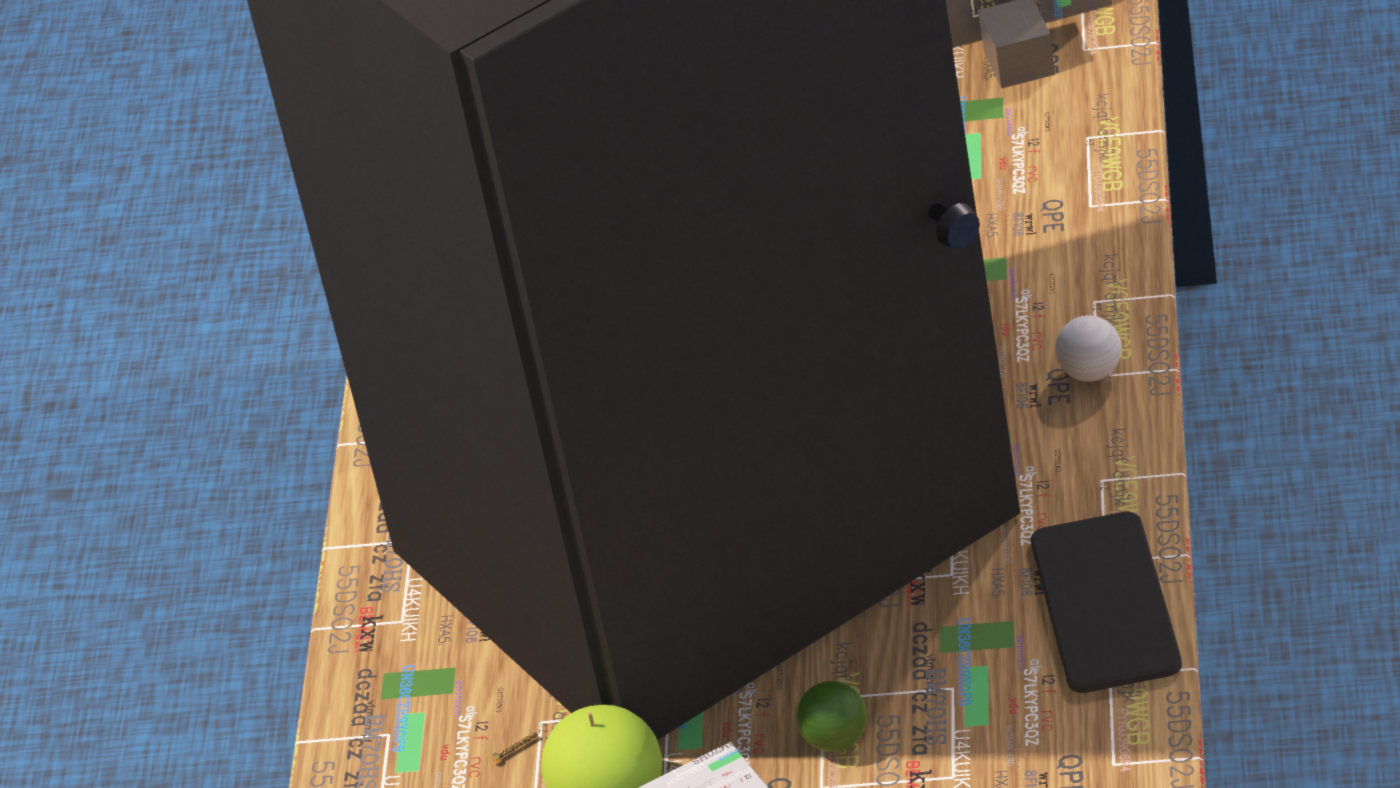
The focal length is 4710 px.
1. Can you estimate how far the block at (x=1016, y=42) is from the bolt at (x=511, y=748)?
[A] 1.1 feet
[B] 2.3 feet
B
2. Find how much deeper the spot at pixel (x=1190, y=506) is than the ball at (x=1088, y=348) in this image.
[A] 3.5 feet
[B] 5.7 feet
A
3. Tell me whether the spot at pixel (x=1362, y=378) is closer to the camera than the block at (x=1016, y=42).
[A] No
[B] Yes
A
4. Determine the distance from the spot at pixel (x=958, y=125) to the ball at (x=1088, y=348).
[A] 4.6 feet
[B] 1.0 feet
[C] 0.5 feet
[D] 2.2 feet
B
5. Looking at this photo, what's the depth of the spot at pixel (x=949, y=193)?
[A] 9.2 feet
[B] 5.5 feet
[C] 3.3 feet
[D] 15.4 feet
A
6. Tell me how far into the scene the bolt at (x=511, y=748) sits, measured from the camera.
[A] 9.5 feet
[B] 19.3 feet
[C] 13.5 feet
A
7. Would you say the spot at pixel (x=958, y=125) sits under 16 feet away from the camera?
[A] No
[B] Yes
B
8. The spot at pixel (x=1159, y=648) and the spot at pixel (x=255, y=427): how much farther off is the second one?
[A] 9.0 feet
[B] 4.9 feet
B
